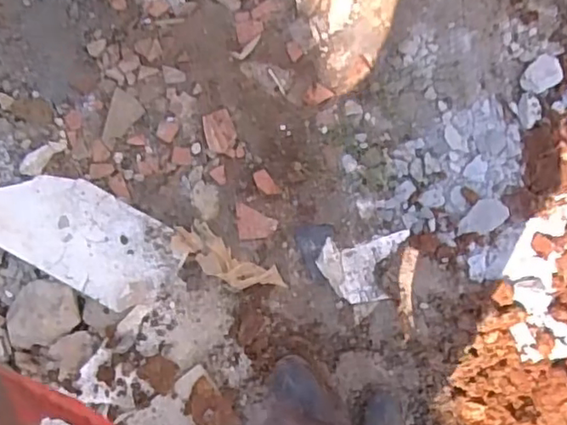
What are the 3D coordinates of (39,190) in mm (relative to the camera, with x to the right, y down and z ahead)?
(-457, -40, 1150)

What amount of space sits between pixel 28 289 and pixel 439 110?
2.768ft

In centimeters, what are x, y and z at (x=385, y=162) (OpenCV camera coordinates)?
(19.3, -9.4, 119.5)

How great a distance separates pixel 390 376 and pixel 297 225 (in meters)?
0.332

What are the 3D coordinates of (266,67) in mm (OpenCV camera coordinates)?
(-33, -274, 1188)

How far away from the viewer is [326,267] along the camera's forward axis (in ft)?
3.888

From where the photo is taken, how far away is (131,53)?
1172mm

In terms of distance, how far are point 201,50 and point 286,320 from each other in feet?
1.755

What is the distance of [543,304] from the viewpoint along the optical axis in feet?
3.869

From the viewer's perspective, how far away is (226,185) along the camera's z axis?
3.889ft

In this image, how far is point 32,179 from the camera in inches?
45.14

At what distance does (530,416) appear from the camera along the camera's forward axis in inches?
45.49

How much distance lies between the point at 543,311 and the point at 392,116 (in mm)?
462

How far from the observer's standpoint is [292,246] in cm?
119.0

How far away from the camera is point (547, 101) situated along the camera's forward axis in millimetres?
1182

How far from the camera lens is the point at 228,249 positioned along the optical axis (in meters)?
1.175

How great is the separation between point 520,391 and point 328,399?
368mm

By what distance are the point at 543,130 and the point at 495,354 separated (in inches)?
16.78
